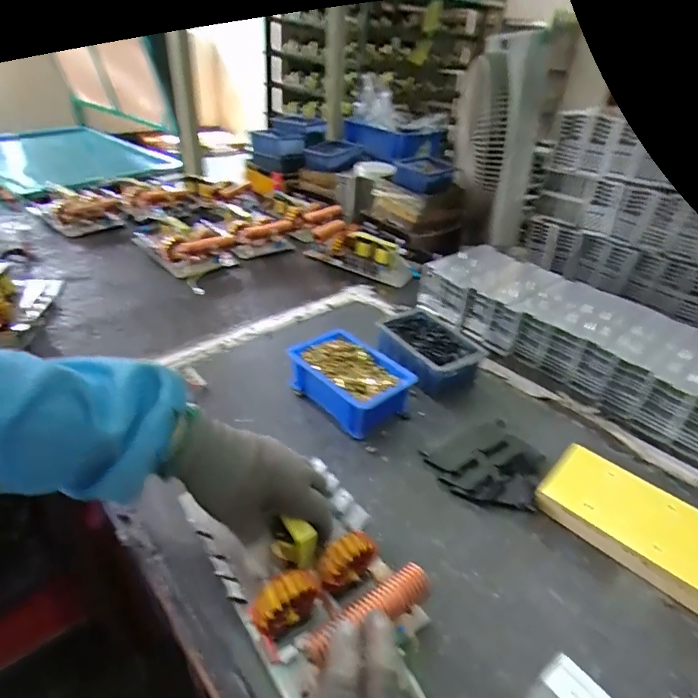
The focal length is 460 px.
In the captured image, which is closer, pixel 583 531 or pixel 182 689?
pixel 583 531

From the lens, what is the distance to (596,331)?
66.8 centimetres

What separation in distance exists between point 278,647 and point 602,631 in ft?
0.895

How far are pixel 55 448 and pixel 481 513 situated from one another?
1.260 ft

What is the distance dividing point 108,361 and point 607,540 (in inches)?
18.76

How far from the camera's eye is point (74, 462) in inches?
11.92

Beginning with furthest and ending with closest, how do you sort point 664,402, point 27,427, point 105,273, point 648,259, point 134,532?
point 648,259 → point 105,273 → point 664,402 → point 134,532 → point 27,427

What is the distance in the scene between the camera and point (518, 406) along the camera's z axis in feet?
2.062

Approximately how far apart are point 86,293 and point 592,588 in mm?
790

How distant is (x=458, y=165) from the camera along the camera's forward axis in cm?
113.9

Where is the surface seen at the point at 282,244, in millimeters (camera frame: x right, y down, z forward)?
(-140, -221, 987)

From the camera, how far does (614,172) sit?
2.958 feet

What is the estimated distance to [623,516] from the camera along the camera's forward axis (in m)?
0.458

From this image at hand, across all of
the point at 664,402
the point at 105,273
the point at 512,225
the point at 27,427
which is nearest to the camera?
the point at 27,427

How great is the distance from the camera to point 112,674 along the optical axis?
0.895m

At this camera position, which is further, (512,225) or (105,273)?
(512,225)

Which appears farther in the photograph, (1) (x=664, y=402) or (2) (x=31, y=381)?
(1) (x=664, y=402)

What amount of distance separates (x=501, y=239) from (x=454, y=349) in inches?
19.81

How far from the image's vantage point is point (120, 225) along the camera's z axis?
991 mm

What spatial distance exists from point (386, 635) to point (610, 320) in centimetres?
59.2

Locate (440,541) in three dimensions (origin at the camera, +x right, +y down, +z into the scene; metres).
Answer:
(0.089, 0.186, 0.446)

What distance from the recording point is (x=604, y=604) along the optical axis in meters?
0.408

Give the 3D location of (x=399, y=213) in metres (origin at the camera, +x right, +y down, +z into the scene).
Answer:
(0.120, -0.319, 1.095)
